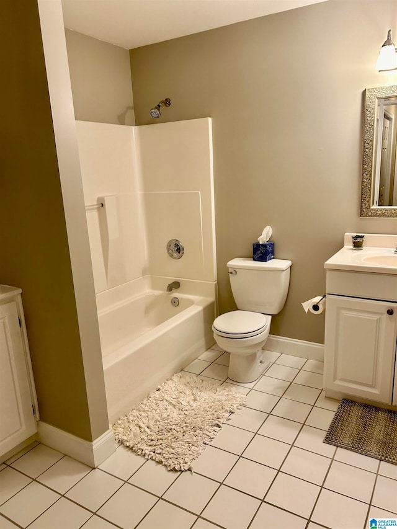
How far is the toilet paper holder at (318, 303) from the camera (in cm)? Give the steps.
Edge pixels: (325, 295), (312, 309)
Real size: about 11.3 cm
Size in pixels = sqrt((325 - 312)^2 + (309 - 295)^2) = 19 px
Focal length: about 400 px
Distance = focal length * real size / size in pixels = 400 * 11.3 / 19 = 237.9 cm
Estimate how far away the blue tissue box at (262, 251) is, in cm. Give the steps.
Edge pixels: (252, 251), (274, 251)
Real size: about 15.3 cm
Size in pixels = 274 - 252 = 22 px
Distance = focal length * real size / size in pixels = 400 * 15.3 / 22 = 278.2 cm
